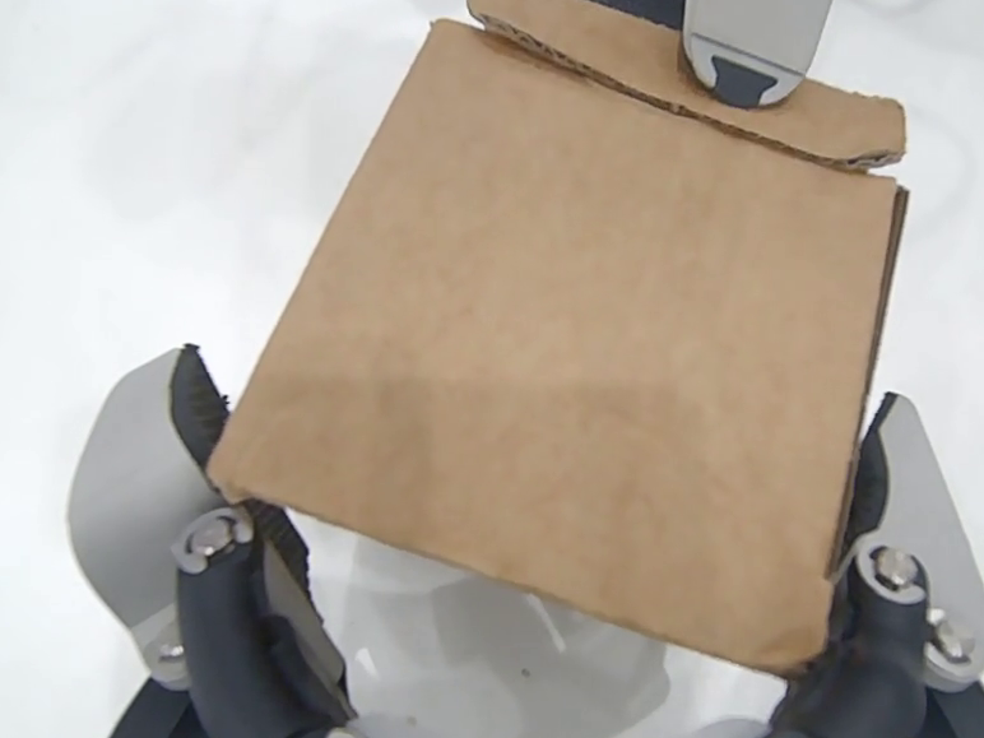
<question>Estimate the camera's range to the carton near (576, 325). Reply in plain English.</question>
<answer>The camera sees the carton near (576, 325) at a depth of 8.9 cm.</answer>
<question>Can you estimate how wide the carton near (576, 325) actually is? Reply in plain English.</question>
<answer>The physical width of the carton near (576, 325) comes out to 8.4 cm.</answer>
